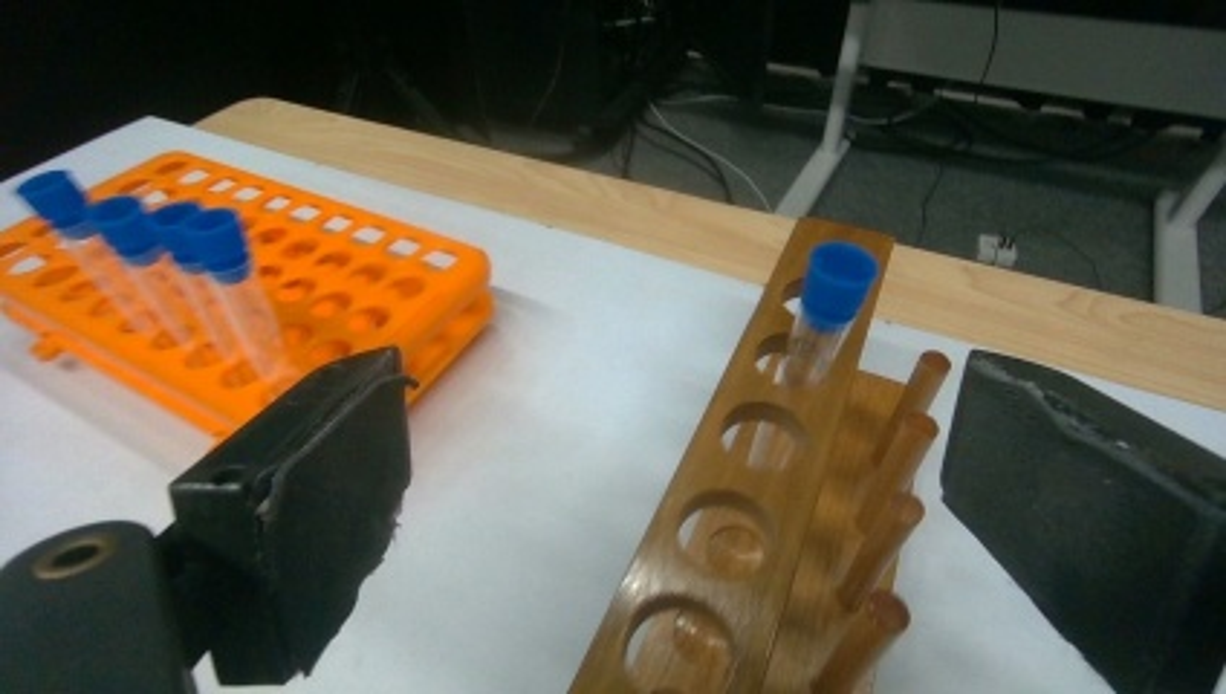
**Question:** the blue screw cap at pixel (839, 276), width
(Unit: millimetres) Digits only.
**Answer:** 15

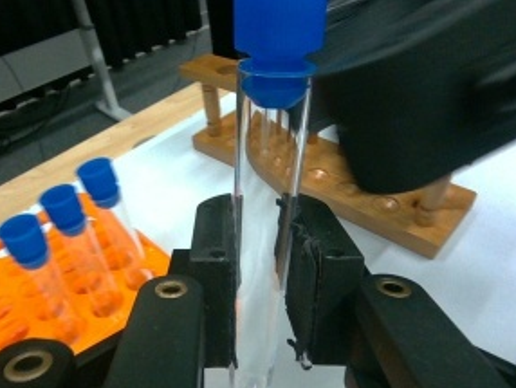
**Question:** the blue cap at pixel (20, 235), width
(Unit: millimetres) Digits only.
**Answer:** 14

